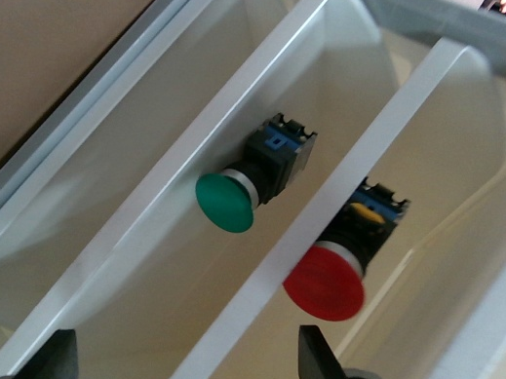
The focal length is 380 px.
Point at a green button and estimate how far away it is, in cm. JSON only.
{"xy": [224, 202], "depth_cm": 19.6}
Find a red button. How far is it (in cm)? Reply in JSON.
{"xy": [324, 281], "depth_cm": 17.3}
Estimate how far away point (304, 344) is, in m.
0.14
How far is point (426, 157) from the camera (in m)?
0.24
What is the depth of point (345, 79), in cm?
22.7
